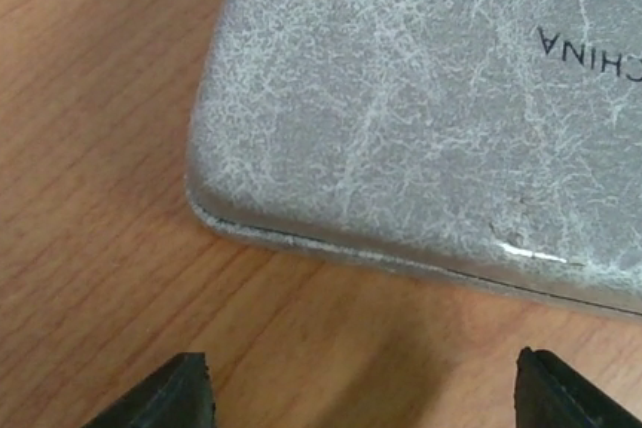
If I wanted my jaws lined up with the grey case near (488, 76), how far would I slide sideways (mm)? 18 mm right
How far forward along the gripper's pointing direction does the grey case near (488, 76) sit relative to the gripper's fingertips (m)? 0.011 m
